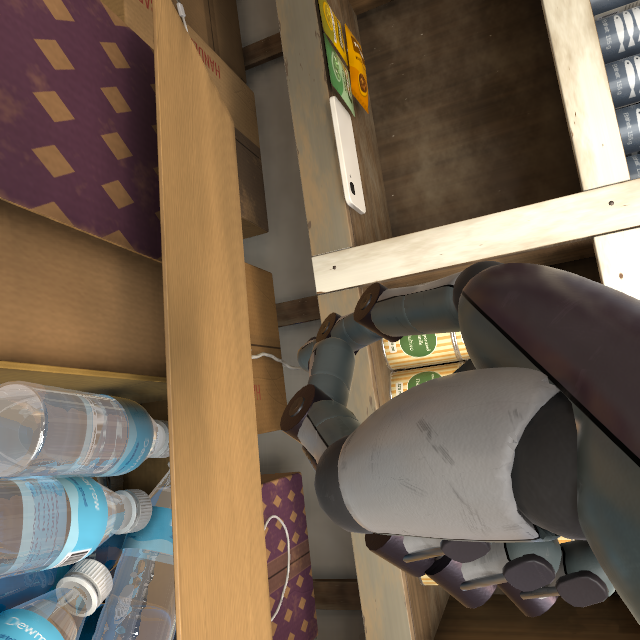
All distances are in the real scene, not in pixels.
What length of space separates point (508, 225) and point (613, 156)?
0.135m

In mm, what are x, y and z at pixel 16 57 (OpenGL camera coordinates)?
(-173, 150, -302)

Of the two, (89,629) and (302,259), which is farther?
(302,259)

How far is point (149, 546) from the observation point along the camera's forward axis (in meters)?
0.396

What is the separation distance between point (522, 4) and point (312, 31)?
40.6 centimetres

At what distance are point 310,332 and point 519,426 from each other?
3.129 feet

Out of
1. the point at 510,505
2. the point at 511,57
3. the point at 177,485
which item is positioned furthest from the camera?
the point at 511,57

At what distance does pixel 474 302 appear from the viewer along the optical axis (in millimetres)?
113

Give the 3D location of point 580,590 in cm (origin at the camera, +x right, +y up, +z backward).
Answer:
(5.7, -5.9, -11.5)

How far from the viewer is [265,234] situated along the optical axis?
3.558 ft

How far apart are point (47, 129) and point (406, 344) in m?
0.541

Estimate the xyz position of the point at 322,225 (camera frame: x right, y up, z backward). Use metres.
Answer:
(0.003, 0.132, -0.738)

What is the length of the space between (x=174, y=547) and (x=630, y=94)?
2.288 ft

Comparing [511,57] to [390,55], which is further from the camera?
[390,55]

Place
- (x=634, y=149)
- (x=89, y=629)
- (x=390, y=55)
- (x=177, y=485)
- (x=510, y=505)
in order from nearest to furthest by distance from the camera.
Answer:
(x=510, y=505) → (x=177, y=485) → (x=89, y=629) → (x=634, y=149) → (x=390, y=55)

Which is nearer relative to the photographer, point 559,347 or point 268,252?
point 559,347

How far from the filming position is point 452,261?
665 mm

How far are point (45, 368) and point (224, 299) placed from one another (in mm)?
155

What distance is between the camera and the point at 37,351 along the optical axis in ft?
1.005

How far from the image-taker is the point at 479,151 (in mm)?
920

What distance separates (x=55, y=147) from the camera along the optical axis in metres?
0.317

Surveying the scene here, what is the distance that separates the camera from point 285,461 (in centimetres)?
103.2

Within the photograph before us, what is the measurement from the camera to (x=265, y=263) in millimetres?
1080
